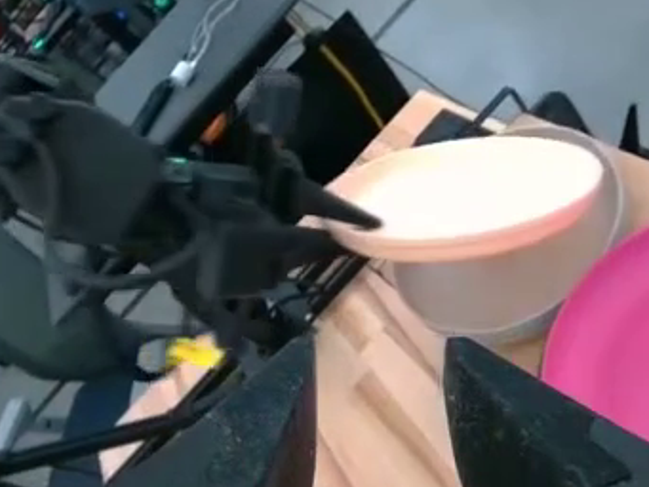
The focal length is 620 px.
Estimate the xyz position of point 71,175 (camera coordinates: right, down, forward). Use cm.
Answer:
(-12.6, -3.4, 31.2)

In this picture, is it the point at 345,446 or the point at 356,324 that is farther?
the point at 356,324

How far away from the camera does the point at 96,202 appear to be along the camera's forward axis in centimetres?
31.9

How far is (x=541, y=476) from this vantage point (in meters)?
0.07

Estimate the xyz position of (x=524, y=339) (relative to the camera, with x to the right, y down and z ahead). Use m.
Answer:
(0.142, 0.068, 0.436)

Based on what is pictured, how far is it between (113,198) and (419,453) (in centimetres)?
42.7

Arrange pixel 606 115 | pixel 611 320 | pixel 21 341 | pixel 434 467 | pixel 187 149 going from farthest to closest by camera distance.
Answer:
pixel 606 115 > pixel 21 341 > pixel 187 149 > pixel 434 467 > pixel 611 320

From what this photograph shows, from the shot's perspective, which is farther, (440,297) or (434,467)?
(434,467)

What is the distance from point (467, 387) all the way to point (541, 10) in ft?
8.31

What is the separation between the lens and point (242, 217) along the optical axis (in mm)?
367

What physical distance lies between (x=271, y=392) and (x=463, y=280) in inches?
17.20

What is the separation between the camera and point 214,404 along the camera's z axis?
0.83 m

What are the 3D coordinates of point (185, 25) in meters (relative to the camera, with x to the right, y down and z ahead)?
(-0.316, -0.496, 1.423)

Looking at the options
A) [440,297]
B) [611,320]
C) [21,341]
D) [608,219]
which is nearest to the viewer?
[611,320]

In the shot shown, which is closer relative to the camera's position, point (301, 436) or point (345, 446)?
point (301, 436)

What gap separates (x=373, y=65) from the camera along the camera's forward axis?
126.6 cm

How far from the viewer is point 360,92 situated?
4.052 feet

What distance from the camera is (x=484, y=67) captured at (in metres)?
2.34

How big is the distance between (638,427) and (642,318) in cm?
6.6

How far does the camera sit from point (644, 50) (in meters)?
1.88

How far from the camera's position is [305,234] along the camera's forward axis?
40.9 cm

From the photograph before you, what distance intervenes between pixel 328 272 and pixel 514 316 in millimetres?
415

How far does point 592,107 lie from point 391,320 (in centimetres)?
144.8
